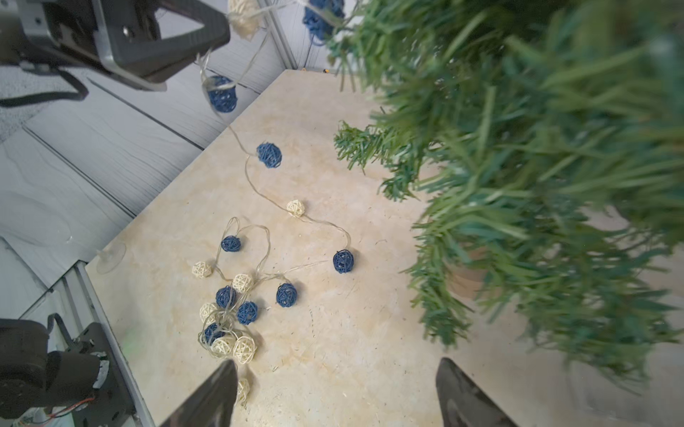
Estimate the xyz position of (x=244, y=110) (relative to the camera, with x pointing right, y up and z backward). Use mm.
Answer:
(-260, 303, -663)

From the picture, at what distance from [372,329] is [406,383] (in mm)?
61

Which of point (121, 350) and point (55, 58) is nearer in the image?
point (55, 58)

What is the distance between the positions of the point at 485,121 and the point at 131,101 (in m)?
0.681

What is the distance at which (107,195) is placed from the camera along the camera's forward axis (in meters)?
0.521

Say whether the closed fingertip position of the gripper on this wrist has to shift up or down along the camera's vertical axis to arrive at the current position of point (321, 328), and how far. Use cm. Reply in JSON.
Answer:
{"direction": "down", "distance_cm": 6.9}

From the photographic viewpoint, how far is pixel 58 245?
0.490 metres

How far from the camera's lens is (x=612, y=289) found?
0.094 metres

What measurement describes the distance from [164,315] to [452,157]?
0.477 m

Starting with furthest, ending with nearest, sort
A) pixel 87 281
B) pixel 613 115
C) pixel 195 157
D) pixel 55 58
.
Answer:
1. pixel 195 157
2. pixel 87 281
3. pixel 55 58
4. pixel 613 115

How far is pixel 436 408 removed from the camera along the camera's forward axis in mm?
234

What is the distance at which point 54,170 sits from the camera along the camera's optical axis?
1.485ft

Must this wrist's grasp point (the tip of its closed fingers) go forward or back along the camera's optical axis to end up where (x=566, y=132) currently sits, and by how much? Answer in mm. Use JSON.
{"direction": "back", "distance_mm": 31}

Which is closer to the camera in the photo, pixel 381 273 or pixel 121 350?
pixel 381 273

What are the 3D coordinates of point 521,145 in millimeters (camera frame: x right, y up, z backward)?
(57, 24, -75)

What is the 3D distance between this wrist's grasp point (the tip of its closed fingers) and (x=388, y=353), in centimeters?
20.0

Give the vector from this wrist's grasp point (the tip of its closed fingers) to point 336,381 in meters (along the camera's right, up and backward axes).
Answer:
(-0.002, -0.112, -0.176)

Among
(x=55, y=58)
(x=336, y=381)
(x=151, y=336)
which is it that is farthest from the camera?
(x=151, y=336)

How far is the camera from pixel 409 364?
25.8 cm

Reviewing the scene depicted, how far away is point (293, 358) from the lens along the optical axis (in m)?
0.298

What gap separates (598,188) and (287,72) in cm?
78.0

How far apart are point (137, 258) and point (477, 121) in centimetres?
61.7

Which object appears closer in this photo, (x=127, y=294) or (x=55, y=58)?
(x=55, y=58)

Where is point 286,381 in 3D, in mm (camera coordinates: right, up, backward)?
(-62, -173, -287)

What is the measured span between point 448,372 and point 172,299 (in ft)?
1.505

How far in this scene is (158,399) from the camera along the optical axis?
327mm

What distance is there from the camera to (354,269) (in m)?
0.331
